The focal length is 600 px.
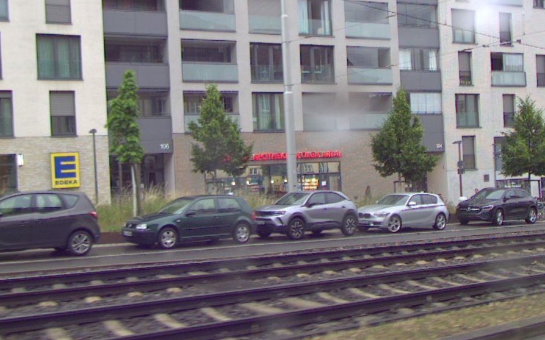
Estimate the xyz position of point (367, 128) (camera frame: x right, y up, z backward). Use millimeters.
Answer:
(4934, 2079, -32096)

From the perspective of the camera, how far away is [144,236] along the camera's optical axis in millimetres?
16325

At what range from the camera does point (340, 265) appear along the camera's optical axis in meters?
11.5

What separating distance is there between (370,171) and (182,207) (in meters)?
24.6

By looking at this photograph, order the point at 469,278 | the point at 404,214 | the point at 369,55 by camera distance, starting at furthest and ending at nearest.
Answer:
the point at 369,55, the point at 404,214, the point at 469,278

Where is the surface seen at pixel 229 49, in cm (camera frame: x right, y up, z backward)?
(-261, 700, -3605)

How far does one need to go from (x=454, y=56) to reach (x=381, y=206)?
958 inches

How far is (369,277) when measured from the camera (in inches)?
379

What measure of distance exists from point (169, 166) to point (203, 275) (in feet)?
81.7

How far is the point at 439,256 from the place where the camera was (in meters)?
12.7

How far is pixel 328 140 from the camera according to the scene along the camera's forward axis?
38325 mm

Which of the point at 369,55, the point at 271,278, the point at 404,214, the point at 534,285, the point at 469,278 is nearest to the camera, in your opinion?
the point at 534,285

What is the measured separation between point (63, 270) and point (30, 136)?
2231 centimetres

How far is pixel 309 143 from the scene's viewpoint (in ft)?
124

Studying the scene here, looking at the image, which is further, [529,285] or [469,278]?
[469,278]

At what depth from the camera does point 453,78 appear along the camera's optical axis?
4323 centimetres

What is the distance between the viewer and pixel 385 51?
1608 inches

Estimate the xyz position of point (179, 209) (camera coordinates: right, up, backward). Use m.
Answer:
(-2.64, -1.06, -16.76)

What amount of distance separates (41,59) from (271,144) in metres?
14.0

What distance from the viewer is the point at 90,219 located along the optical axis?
49.1 feet

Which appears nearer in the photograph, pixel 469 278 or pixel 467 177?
pixel 469 278

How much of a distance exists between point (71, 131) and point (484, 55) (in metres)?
29.8

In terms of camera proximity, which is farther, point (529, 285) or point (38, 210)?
point (38, 210)
